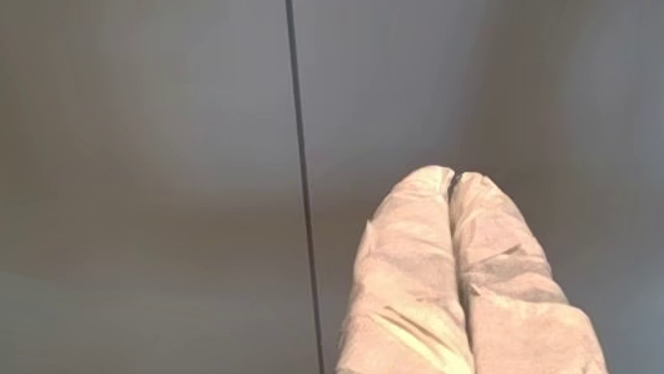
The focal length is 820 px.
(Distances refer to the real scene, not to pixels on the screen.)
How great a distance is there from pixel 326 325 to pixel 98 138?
314mm

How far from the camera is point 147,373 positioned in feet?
2.917

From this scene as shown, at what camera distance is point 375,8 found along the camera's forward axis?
2.009 feet

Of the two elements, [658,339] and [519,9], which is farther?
[658,339]

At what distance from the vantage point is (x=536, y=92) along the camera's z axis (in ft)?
2.211

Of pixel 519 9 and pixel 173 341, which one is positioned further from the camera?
pixel 173 341

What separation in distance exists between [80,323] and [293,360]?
0.228m

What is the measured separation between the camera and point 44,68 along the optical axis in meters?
0.624

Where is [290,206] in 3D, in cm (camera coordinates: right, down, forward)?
(-3.5, 1.8, 73.9)

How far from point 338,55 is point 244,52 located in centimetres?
7.1

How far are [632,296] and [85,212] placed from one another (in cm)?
56.7

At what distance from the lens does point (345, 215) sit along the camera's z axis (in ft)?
2.461

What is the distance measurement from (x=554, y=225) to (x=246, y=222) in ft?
0.966

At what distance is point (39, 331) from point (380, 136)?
0.405 m

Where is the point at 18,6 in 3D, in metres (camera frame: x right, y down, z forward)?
(-0.217, -0.125, 0.590)

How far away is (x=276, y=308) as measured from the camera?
0.832 m

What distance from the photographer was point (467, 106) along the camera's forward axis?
677mm

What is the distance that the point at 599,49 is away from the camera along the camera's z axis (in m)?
0.650

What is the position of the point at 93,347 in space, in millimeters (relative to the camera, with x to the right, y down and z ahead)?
(-245, 166, 850)

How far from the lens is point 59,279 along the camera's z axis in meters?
0.776
